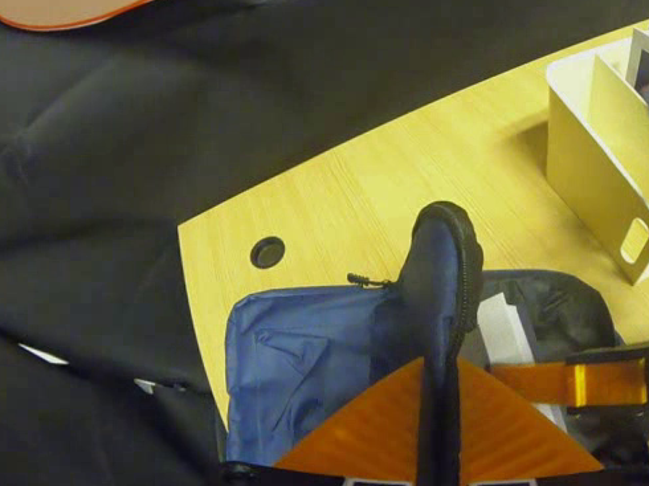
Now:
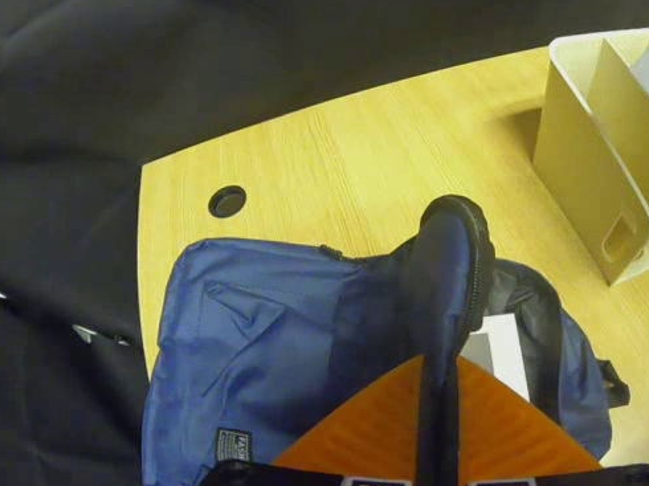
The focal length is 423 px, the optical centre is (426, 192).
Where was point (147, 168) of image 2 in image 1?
[183, 229]
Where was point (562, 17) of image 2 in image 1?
[554, 28]
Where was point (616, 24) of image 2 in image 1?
[606, 26]
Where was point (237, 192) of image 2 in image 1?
[275, 242]
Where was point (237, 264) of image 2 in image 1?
[281, 310]
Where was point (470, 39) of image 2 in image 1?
[469, 64]
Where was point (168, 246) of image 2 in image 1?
[219, 302]
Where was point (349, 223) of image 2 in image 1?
[384, 258]
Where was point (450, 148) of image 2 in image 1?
[467, 173]
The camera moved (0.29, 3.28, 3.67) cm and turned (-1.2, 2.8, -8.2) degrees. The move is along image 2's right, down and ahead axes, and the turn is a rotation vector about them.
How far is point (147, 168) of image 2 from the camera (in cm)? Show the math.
Same point in image 1: (183, 229)
Lens distortion: too large to triangulate
Depth by eye ≈ 58.0 cm
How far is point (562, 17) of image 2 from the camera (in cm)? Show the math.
Same point in image 1: (554, 28)
Lens distortion: too large to triangulate
Depth by eye ≈ 65.5 cm
